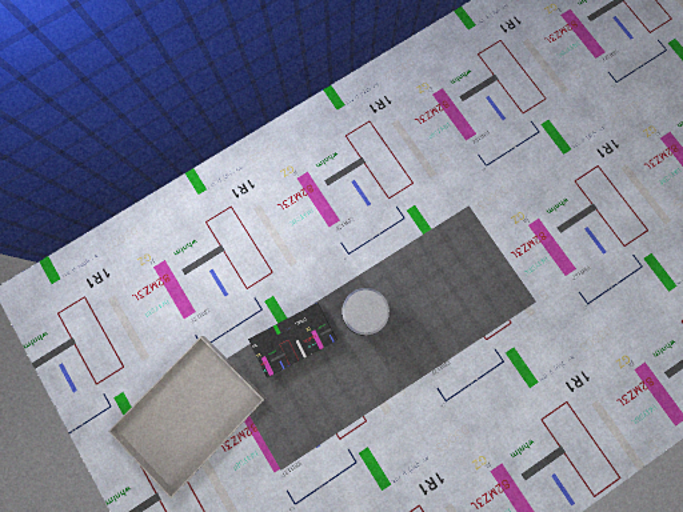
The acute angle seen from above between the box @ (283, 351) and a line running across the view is 28 deg.
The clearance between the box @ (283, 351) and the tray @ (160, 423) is 0.030 m.
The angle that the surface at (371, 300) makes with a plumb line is 89 deg.
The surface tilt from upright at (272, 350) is 90 deg.
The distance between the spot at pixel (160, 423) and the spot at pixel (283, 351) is 0.249 m.
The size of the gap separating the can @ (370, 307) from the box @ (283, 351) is 0.025 m.
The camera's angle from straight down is 9 deg.
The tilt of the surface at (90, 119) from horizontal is 90 deg.
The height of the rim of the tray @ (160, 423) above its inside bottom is 0.022 m.
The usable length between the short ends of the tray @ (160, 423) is 0.212 m.
